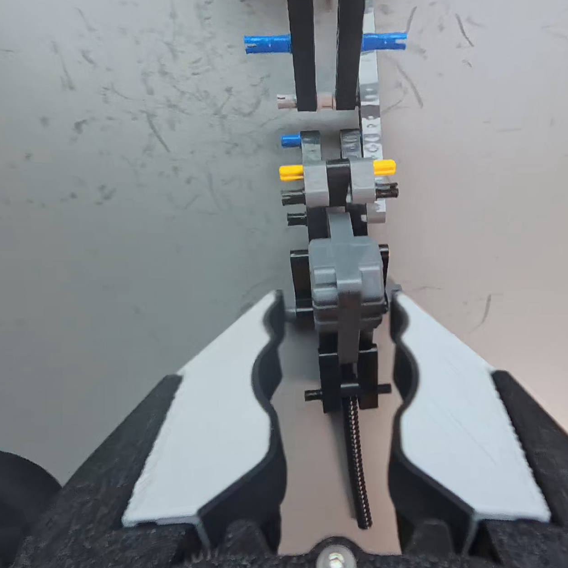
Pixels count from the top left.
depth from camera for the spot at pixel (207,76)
~7.0 inches.
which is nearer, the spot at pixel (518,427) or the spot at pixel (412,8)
The spot at pixel (518,427).
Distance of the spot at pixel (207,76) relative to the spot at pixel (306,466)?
~7.2 inches.
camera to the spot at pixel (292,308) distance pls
~6.7 inches.
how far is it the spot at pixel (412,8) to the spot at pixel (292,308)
~5.5 inches.
